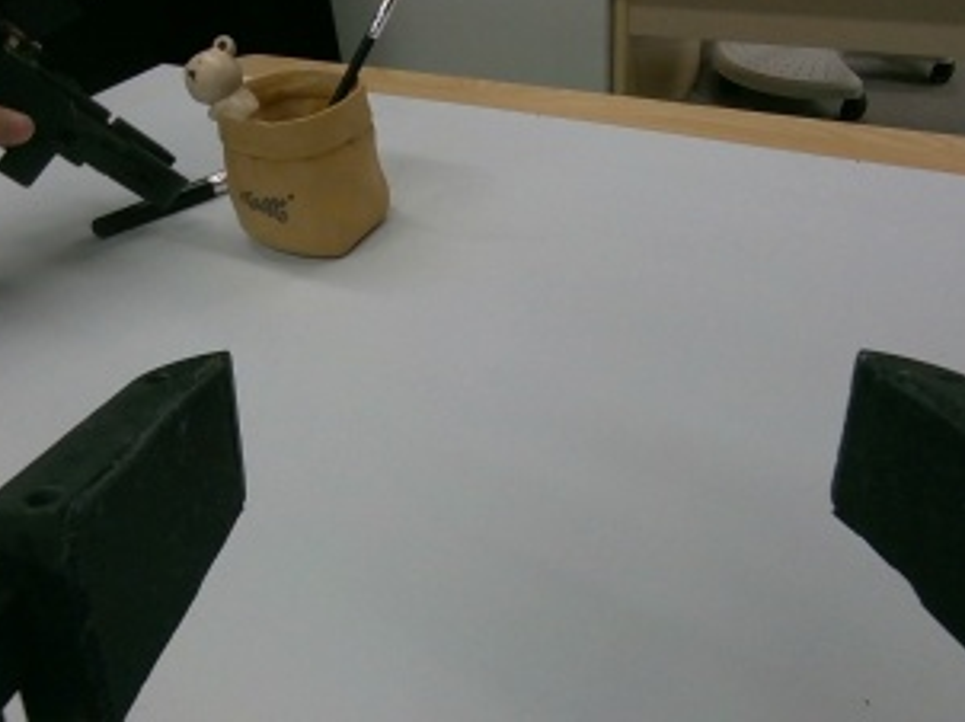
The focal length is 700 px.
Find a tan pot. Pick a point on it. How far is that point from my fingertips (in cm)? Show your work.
Where the fingertips would meet: pixel (529, 377), depth ~ 11.2 cm
Tan pot: pixel (298, 154), depth ~ 32.8 cm
Forward = object depth - fingertip depth = 32.8 - 11.2 = 21.6 cm
Right of the fingertips ~ -9.2 cm
Down from the fingertips ~ -9.2 cm
Distance = sqrt(forward**2 + right**2 + down**2) = sqrt(21.6**2 + (-9.2)**2 + (-9.2)**2) = 25.2 cm
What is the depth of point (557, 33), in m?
1.50
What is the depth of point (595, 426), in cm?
25.9
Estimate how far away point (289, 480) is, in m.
0.25
